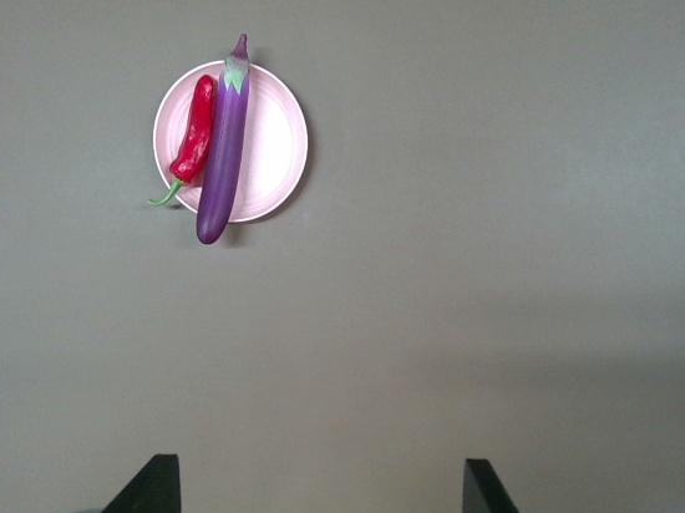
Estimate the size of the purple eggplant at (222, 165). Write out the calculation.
Physical size ≈ 25.1 cm
Edge pixels: (210, 243), (243, 35)
Size in pixels = √((243 - 210)² + (243 - 35)²) = 211 px
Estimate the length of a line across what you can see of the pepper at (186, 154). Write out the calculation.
Physical size ≈ 15.3 cm
Edge pixels: (168, 200), (215, 86)
Size in pixels = √((215 - 168)² + (200 - 86)²) = 123 px
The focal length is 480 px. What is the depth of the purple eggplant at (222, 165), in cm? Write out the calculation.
Distance = focal length × physical size / size in pixels = 480 × 25.1 / 211 = 57.1 cm
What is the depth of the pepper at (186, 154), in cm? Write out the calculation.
Distance = focal length × physical size / size in pixels = 480 × 15.3 / 123 = 59.7 cm
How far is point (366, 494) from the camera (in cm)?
69.8
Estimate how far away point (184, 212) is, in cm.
64.9
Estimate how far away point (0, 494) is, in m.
0.723
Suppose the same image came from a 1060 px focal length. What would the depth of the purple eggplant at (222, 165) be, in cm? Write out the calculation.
Distance = focal length × physical size / size in pixels = 1060 × 25.1 / 211 = 126.1 cm
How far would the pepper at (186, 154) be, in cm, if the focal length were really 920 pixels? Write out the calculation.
Distance = focal length × physical size / size in pixels = 920 × 15.3 / 123 = 114.4 cm
